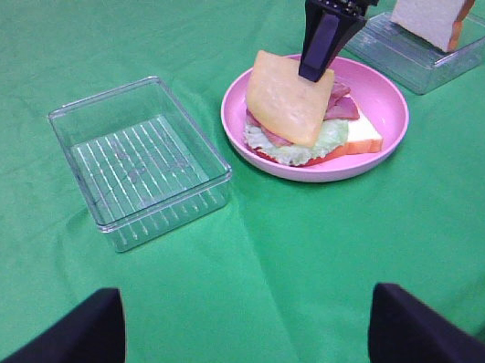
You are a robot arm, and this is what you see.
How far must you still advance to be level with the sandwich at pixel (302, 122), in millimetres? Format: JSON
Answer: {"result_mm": 370}
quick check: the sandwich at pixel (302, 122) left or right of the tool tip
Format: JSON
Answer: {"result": "right"}
